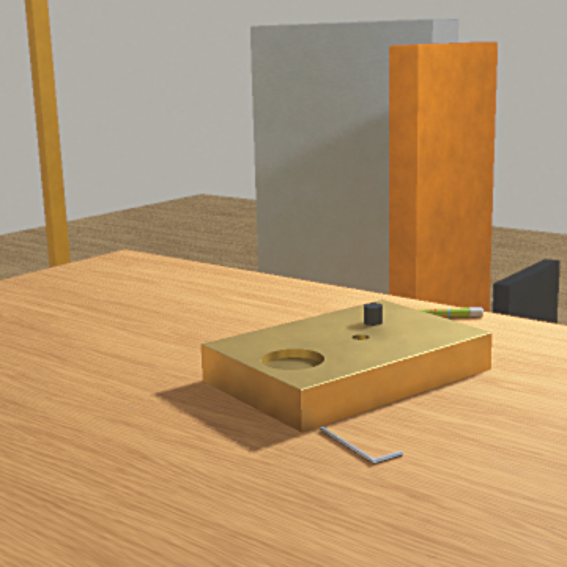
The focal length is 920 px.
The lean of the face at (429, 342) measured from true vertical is 88 degrees.
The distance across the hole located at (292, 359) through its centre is 4.6 cm.
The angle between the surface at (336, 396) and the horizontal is 90 degrees.
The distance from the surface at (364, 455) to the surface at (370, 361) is 9.8 cm.
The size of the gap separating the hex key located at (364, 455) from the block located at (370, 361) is 0.6 cm.
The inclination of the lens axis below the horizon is 15 degrees.
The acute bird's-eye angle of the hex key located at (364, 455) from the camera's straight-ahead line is 30 degrees.
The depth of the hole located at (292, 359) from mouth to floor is 0.7 cm.
